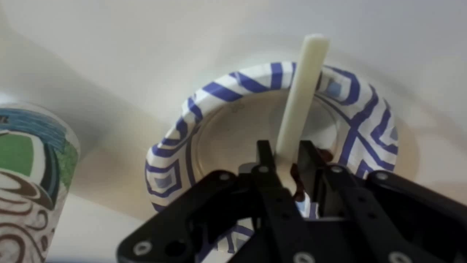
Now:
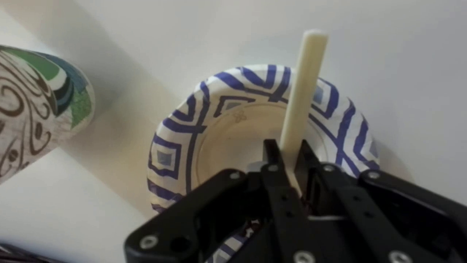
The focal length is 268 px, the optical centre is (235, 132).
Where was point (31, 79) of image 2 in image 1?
[15, 193]
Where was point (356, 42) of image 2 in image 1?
[372, 56]
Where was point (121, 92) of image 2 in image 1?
[106, 128]
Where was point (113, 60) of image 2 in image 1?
[88, 97]
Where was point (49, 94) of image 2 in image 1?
[38, 194]
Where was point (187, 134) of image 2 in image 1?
moved
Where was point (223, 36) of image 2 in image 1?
[220, 61]
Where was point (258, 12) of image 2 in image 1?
[261, 31]
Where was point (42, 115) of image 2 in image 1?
[42, 225]
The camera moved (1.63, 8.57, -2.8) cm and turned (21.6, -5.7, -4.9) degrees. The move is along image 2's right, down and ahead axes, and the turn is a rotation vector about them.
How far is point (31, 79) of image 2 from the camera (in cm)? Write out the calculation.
In image 1: (15, 193)
Lens distortion: small
With the camera's turn undone = (15, 193) rotated by (-21.6, 5.7, 4.9) degrees = (18, 284)
Shift in y = 284 - 79 = 205 px
Pixels from centre = 284 - 132 = 152 px
Depth = (focal length * move down - pixels from centre * move ahead) / shift = (268 * 8.57 - 152 * (-2.8)) / 205 = (2296.76 - (-425.6)) / 205 = 2722.36 / 205 = 13.3 cm
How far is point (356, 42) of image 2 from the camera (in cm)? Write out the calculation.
In image 1: (372, 56)
Lens distortion: small
With the camera's turn undone = (372, 56) rotated by (-21.6, 5.7, 4.9) degrees = (405, 171)
Shift in y = 171 - 42 = 129 px
Pixels from centre = 171 - 132 = 39 px
Depth = (focal length * move down - pixels from centre * move ahead) / shift = (268 * 8.57 - 39 * (-2.8)) / 129 = (2296.76 - (-109.2)) / 129 = 2405.96 / 129 = 18.7 cm
